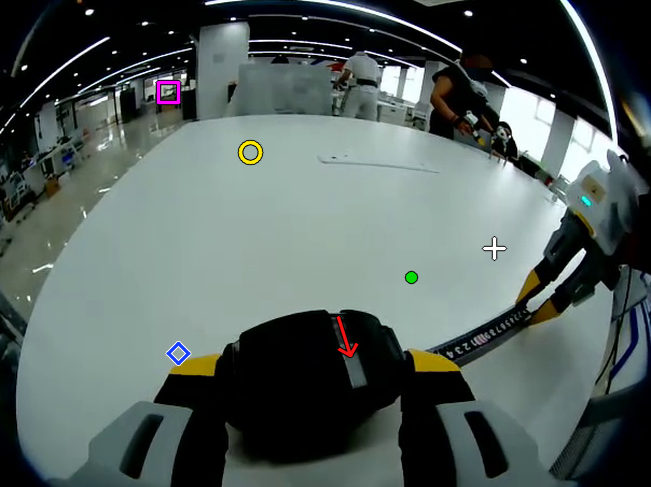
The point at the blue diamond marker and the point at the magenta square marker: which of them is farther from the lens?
The farther one is the point at the magenta square marker.
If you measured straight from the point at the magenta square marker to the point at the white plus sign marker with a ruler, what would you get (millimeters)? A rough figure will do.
Around 5995 mm.
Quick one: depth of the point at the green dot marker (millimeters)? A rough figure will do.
The point at the green dot marker sits about 220 mm away.
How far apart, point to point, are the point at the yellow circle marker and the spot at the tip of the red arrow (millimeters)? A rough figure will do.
About 476 mm apart.
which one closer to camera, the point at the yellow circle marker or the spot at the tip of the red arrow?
The nearer one is the spot at the tip of the red arrow.
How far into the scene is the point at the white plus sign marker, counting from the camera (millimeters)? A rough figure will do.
It's 288 mm away.
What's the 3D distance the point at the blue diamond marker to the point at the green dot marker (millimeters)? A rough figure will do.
They're about 223 mm apart.
